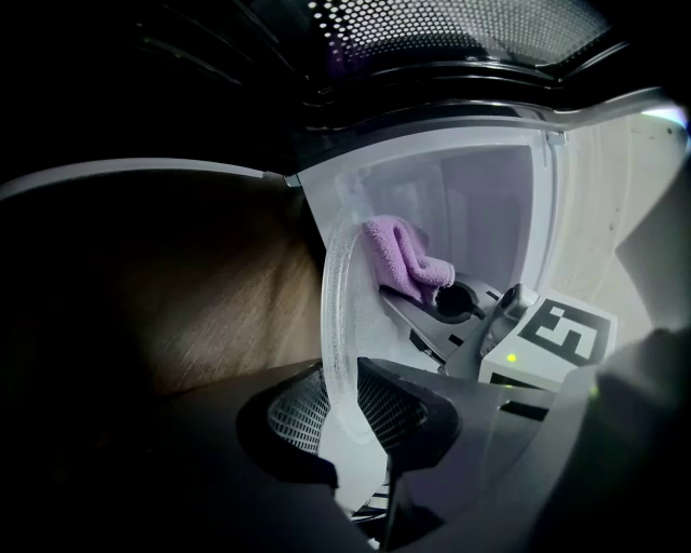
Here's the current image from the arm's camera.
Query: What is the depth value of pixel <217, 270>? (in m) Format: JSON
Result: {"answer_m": 0.070}
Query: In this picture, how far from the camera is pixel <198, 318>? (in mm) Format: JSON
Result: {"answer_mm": 57}
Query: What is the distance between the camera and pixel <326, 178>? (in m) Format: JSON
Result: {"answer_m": 0.122}
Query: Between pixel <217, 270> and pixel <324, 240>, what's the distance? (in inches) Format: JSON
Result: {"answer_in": 4.0}
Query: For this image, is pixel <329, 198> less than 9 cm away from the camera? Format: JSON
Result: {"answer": false}
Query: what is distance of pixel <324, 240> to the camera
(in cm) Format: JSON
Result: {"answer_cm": 15.5}
